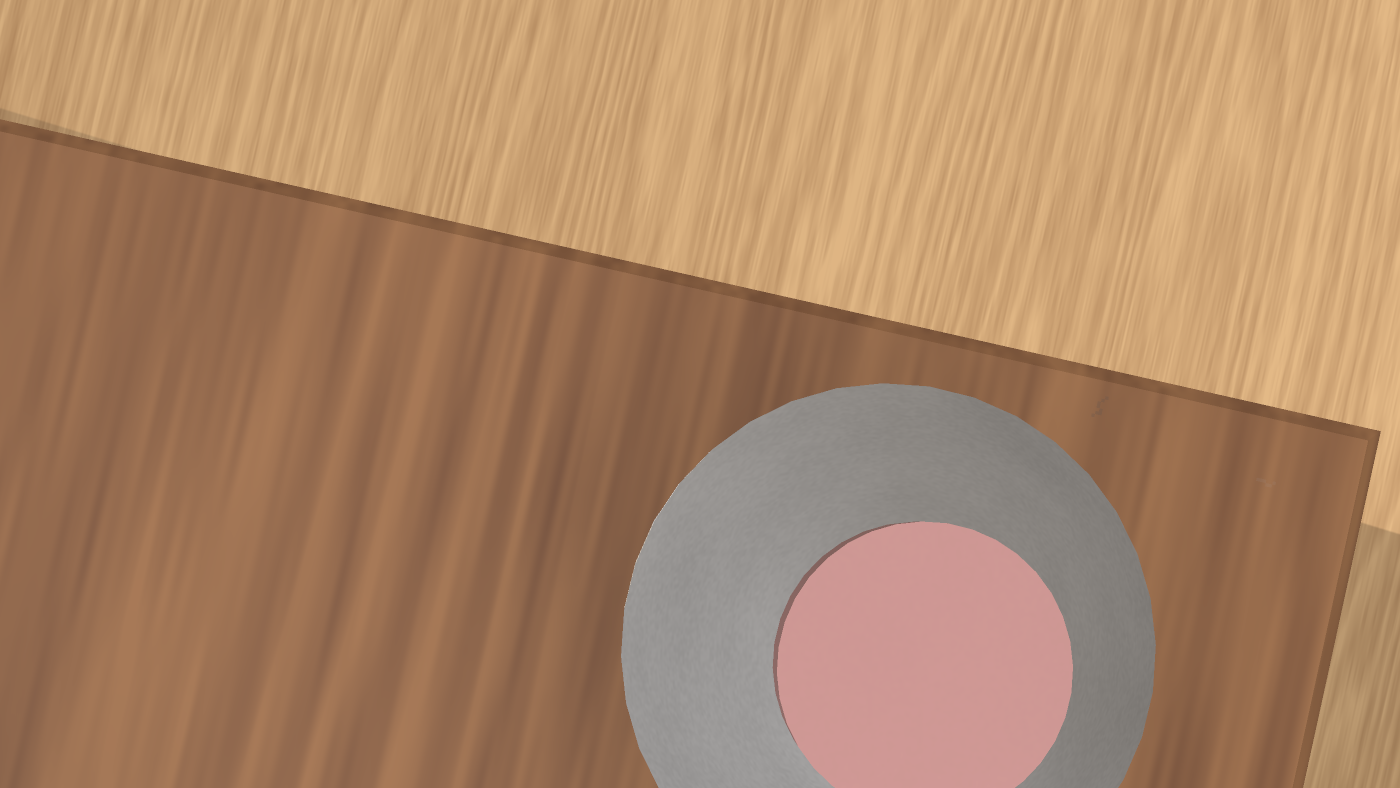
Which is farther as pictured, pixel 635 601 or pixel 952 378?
pixel 952 378

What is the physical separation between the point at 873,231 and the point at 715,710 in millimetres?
937

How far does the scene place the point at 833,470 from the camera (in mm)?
400

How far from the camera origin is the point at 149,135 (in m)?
1.325

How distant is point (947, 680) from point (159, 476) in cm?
21.5

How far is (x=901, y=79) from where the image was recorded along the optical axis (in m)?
1.330

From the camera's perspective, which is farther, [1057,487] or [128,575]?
[128,575]

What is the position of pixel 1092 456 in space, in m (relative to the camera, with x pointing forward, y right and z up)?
(0.548, 0.060, -0.010)

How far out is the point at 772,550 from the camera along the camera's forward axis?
0.392m

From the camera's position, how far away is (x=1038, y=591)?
0.362 meters

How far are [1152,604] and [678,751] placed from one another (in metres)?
0.157

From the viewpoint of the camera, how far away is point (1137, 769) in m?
0.547

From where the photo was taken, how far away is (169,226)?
548 mm

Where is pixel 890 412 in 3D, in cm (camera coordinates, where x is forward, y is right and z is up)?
(41.1, 2.2, -0.2)

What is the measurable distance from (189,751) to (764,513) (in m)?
0.174

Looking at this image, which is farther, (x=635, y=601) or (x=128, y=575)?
(x=128, y=575)

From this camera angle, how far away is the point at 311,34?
4.355 feet

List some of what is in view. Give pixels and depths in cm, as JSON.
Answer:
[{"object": "bottle", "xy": [888, 606], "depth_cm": 36.1}]
